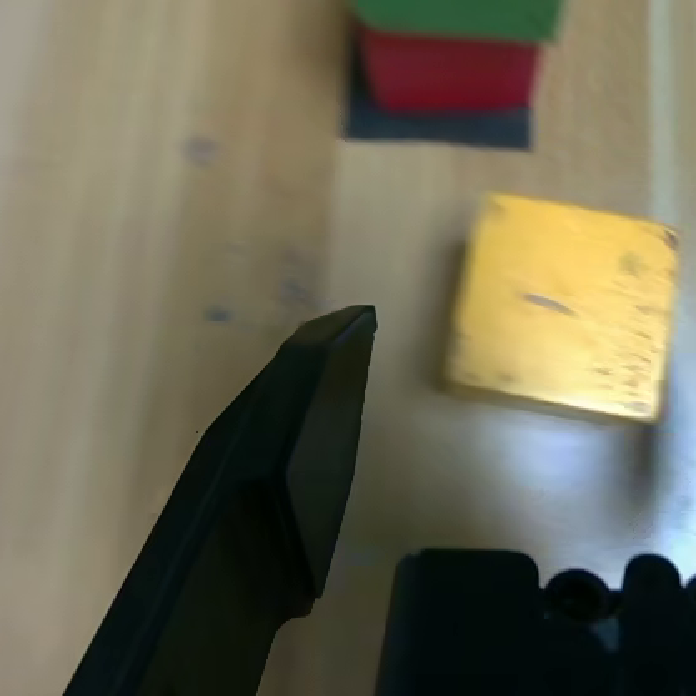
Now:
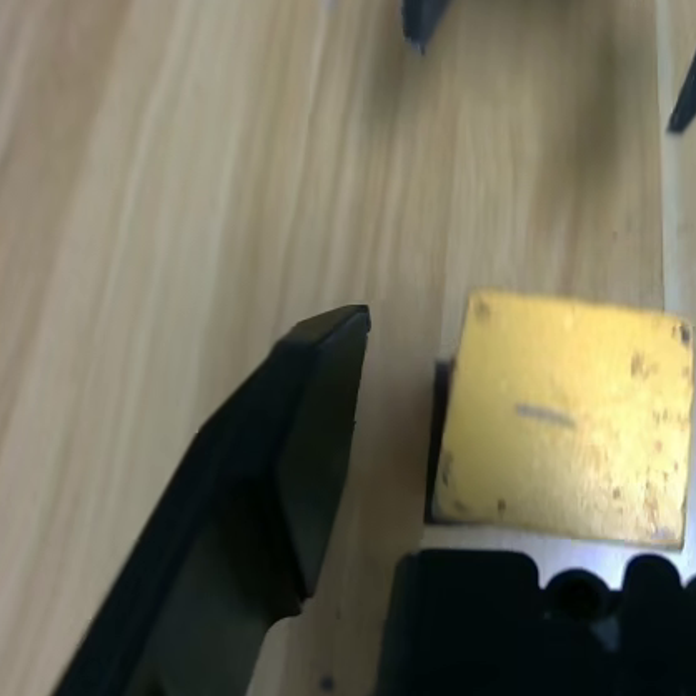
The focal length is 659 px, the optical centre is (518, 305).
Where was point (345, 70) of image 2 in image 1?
out of view
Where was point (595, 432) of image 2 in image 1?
moved
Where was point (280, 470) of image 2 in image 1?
on the gripper
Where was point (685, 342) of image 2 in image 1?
moved
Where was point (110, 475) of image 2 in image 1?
out of view
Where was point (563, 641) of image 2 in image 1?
on the gripper
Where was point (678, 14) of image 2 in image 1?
out of view
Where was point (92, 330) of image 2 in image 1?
out of view
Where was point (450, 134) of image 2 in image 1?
out of view
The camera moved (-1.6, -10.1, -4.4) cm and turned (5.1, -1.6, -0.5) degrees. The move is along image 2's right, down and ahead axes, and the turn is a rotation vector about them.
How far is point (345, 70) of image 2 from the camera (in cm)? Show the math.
Same point in image 1: out of view, so can't triangulate
Depth ~ 26.1 cm
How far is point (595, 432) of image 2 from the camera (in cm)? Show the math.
Same point in image 1: it moved, so can't triangulate
Depth ~ 10.3 cm
